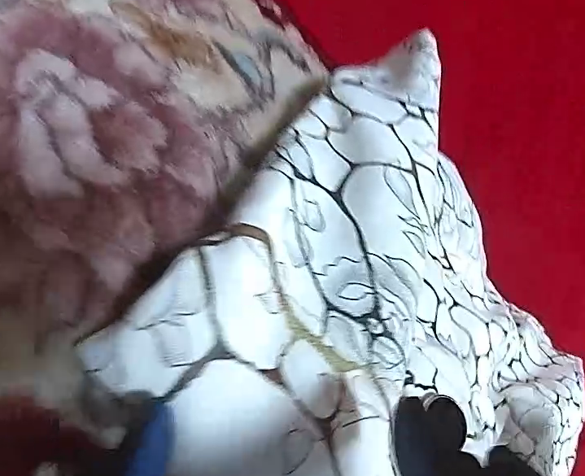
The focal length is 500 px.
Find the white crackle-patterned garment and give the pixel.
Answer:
(364,241)

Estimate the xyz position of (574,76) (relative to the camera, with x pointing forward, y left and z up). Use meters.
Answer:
(0.518, -0.342, 0.203)

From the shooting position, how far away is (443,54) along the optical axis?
490mm

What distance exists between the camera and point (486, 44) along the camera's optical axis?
0.50m

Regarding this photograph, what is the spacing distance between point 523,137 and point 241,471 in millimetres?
511

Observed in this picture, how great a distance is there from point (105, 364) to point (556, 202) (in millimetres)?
560

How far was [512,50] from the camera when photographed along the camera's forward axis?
503 mm

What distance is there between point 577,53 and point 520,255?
0.27 meters

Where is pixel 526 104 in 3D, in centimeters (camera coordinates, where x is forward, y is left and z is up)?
(51.7, -26.9, 15.7)

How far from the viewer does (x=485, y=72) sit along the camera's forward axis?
502 mm

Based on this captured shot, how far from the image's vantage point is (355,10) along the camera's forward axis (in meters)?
0.47

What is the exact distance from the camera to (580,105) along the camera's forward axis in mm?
527

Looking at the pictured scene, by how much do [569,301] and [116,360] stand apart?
1.962ft

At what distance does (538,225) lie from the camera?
54.5 cm

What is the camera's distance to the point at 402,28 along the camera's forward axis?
18.80 inches
